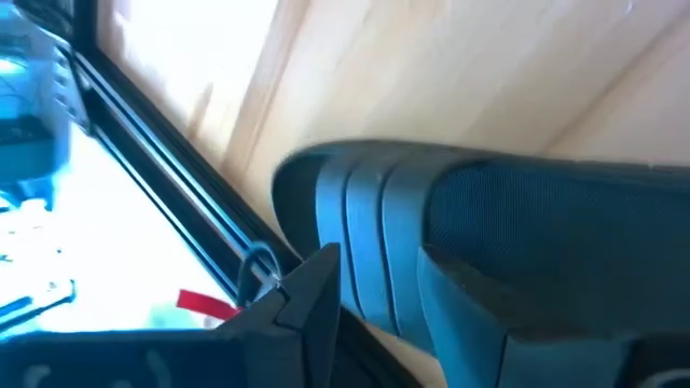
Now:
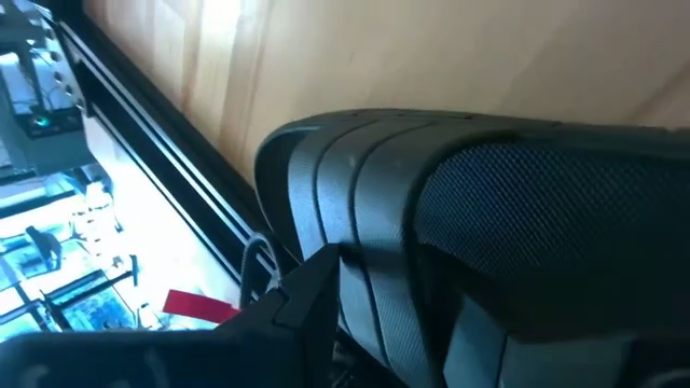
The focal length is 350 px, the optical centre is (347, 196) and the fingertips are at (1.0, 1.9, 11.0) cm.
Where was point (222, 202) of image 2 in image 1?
[225, 218]
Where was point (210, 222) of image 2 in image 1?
[207, 236]
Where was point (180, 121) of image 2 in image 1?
[188, 149]
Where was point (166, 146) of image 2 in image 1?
[174, 169]
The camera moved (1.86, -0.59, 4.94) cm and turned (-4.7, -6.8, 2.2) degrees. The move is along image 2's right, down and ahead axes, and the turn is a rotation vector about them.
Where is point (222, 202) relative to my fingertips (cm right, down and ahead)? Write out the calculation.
In image 1: (225, 218)
Lens distortion: small
Without the rotation = (225, 218) rotated by (4.7, 6.8, -2.2) degrees = (271, 193)
Disparity in x = 271 − 222 = 49 px
Pixels from centre = 271 − 347 = -76 px
Depth = (focal length × move right − pixels from centre × move ahead) ÷ disparity = (350 × 1.86 − (-76) × 4.94) ÷ 49 = (651 − (-375.44)) ÷ 49 = 1026.44 ÷ 49 = 20.9 cm
Right of the camera = (x − centre x) × depth ÷ focal length = (222 − 347) × 20.9 ÷ 350 = -7.5 cm
Down from the camera = (y − centre y) × depth ÷ focal length = (202 − 196) × 20.9 ÷ 350 = 0.4 cm
Offset = (right, down, depth) − fingertips = (-7.5, 0.4, 20.9) − (1.0, 1.9, 11.0) = (-8.5, -1.5, 9.9) cm
Between the fingers? no
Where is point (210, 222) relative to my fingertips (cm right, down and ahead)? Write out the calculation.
In image 1: (207, 236)
Lens distortion: small
Without the rotation = (207, 236) rotated by (4.7, 6.8, -2.2) degrees = (255, 210)
Disparity in x = 255 − 210 = 45 px
Pixels from centre = 255 − 347 = -92 px
Depth = (focal length × move right − pixels from centre × move ahead) ÷ disparity = (350 × 1.86 − (-92) × 4.94) ÷ 45 = (651 − (-454.48)) ÷ 45 = 1105.48 ÷ 45 = 24.6 cm
Right of the camera = (x − centre x) × depth ÷ focal length = (210 − 347) × 24.6 ÷ 350 = -9.6 cm
Down from the camera = (y − centre y) × depth ÷ focal length = (222 − 196) × 24.6 ÷ 350 = 1.8 cm
Offset = (right, down, depth) − fingertips = (-9.6, 1.8, 24.6) − (1.0, 1.9, 11.0) = (-10.6, -0.1, 13.6) cm
Between the fingers? no
